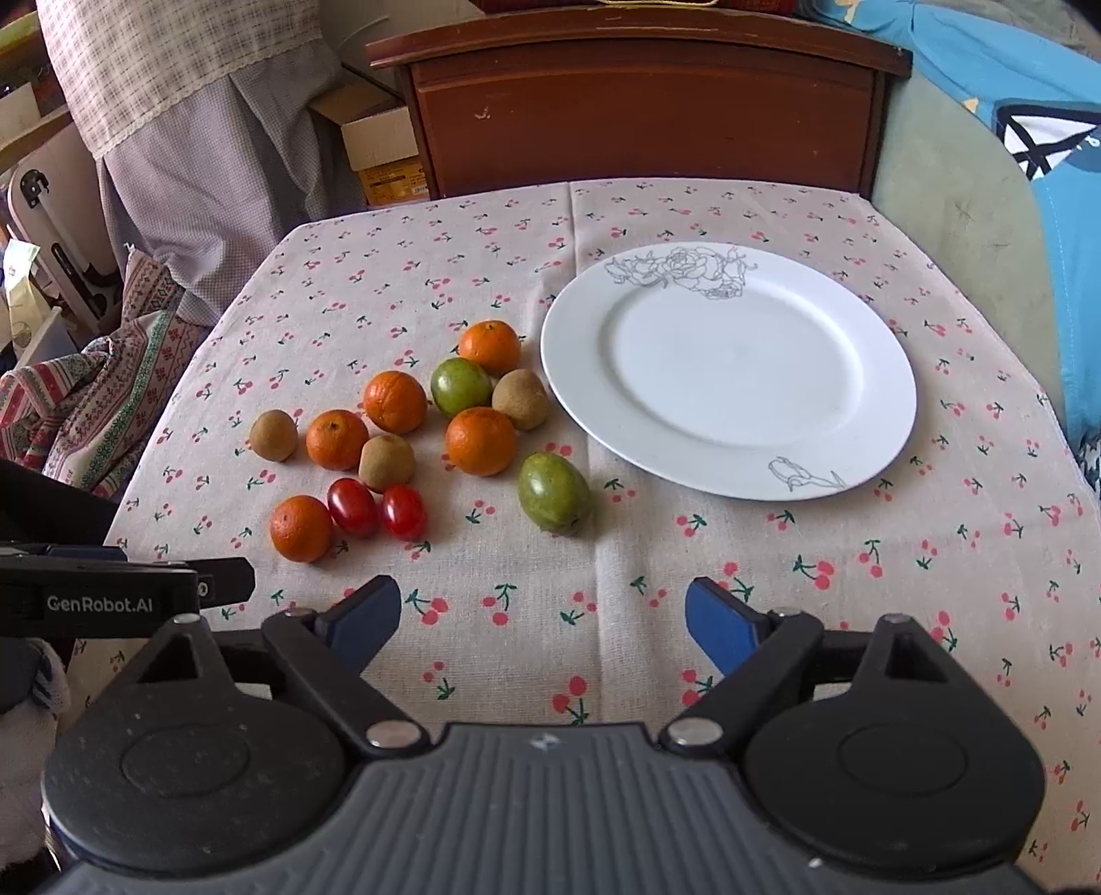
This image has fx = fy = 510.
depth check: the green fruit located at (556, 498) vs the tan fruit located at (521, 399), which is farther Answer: The tan fruit
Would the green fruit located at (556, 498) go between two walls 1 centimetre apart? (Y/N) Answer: N
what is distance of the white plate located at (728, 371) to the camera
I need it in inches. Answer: 9.8 inches
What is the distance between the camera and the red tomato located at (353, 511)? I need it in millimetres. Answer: 209 millimetres
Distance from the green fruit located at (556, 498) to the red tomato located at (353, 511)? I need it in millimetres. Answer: 88 millimetres
